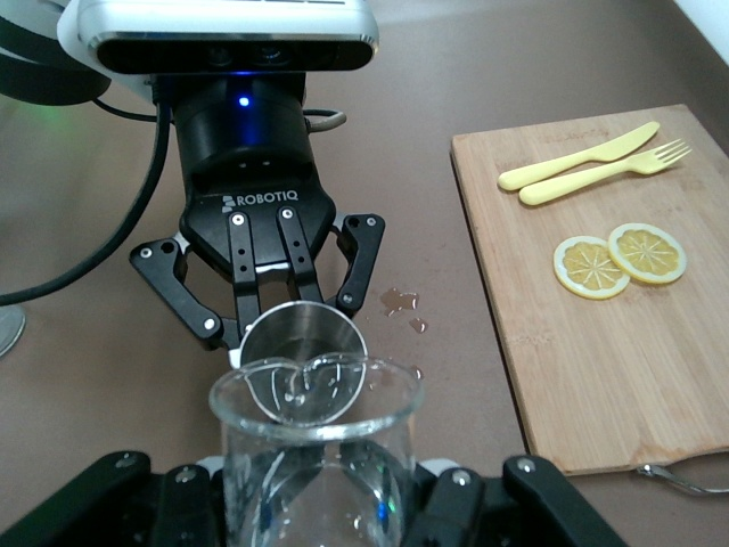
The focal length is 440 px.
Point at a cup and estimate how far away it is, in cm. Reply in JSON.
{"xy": [322, 479], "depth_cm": 11.2}
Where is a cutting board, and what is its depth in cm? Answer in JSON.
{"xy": [621, 376], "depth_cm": 30.0}
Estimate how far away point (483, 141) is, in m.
0.45
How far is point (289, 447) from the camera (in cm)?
11.3
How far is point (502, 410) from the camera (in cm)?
31.4
